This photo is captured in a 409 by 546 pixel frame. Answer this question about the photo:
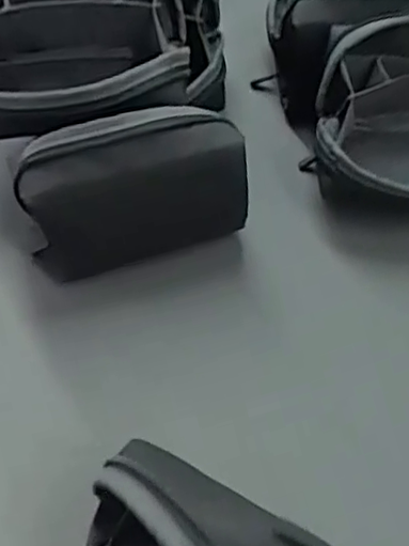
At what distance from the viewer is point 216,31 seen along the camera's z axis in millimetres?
659

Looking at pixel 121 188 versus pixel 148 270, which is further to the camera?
pixel 148 270

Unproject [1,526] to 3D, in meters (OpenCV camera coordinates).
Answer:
(-0.195, 0.244, 0.616)

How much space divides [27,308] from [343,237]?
0.28 meters

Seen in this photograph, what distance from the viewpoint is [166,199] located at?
1.621ft

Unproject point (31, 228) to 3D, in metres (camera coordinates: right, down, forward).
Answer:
(-0.148, -0.035, 0.599)

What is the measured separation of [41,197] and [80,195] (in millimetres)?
26

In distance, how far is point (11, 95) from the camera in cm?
50.3

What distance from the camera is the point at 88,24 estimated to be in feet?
1.81

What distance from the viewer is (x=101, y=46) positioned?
569mm

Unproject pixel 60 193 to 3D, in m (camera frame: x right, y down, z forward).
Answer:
(-0.096, -0.050, 0.468)

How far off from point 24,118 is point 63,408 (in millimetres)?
249

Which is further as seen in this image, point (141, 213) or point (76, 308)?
point (76, 308)

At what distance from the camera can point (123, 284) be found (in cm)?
56.1

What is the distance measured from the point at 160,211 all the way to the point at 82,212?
0.06 m

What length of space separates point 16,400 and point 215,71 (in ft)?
1.14

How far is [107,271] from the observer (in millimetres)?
551

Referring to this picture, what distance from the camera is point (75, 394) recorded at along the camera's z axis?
0.60 m

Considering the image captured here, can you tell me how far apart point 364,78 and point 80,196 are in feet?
0.86

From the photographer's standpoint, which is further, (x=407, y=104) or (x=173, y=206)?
(x=407, y=104)

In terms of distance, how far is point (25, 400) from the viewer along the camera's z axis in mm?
594
